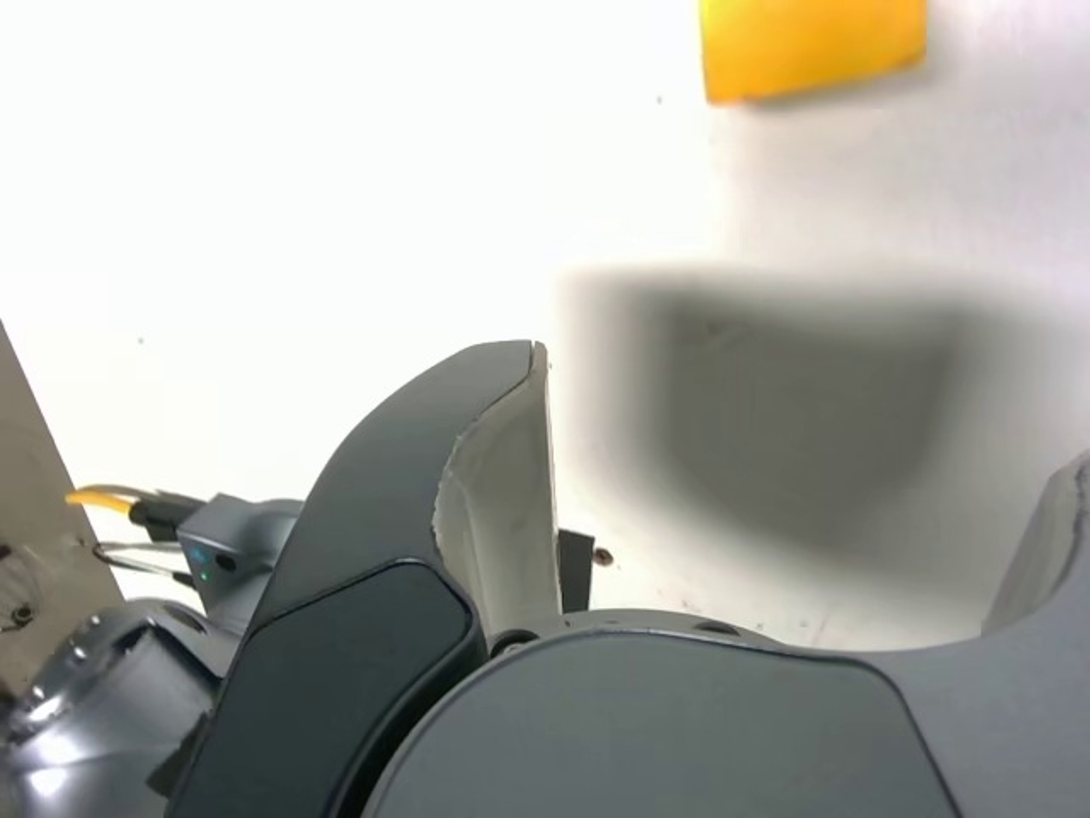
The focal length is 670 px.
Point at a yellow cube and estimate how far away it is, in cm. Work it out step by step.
Location: (816, 45)
Endpoints: (700, 51), (925, 51)
Apparent size = 925 - 700 = 225 px
Physical size ≈ 4.1 cm
Distance = focal length · physical size / apparent size = 670 · 4.1 / 225 = 12.2 cm
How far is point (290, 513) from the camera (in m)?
0.31
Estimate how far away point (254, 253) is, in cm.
24.6
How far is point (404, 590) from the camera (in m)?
0.07
